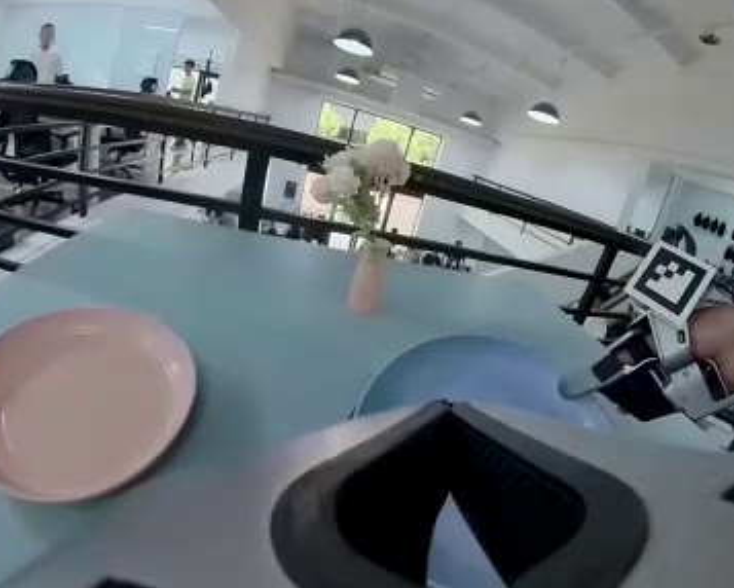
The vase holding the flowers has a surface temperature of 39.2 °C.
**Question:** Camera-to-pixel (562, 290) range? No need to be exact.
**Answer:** 2.8 metres

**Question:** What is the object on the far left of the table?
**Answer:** It is a round pink plate.

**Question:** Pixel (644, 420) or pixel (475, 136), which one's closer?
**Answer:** pixel (644, 420)

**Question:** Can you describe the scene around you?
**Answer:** A light blue-green table stands beside a dark railing, with a pink plate, a blue plate and a small vase of pale flowers on it. Beyond the railing is a bright, open indoor space with hanging lamps, and a couple of people are in the background. On the right, another gripper device with a square black-and-white marker reaches over the table.

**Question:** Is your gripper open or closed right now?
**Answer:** Its fingertips look closed, meeting at the tip.

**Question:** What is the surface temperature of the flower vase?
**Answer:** 39.2 °C

